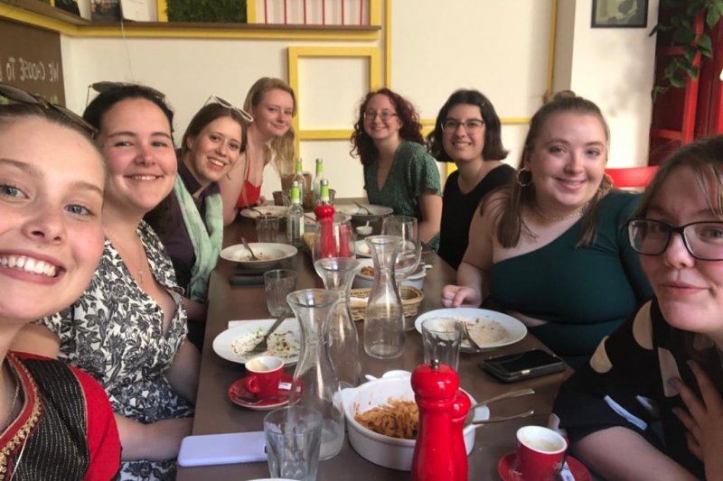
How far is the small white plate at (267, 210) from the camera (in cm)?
302.3
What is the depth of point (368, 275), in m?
1.809
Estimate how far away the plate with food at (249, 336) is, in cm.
139.8
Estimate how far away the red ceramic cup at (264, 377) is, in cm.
114.0
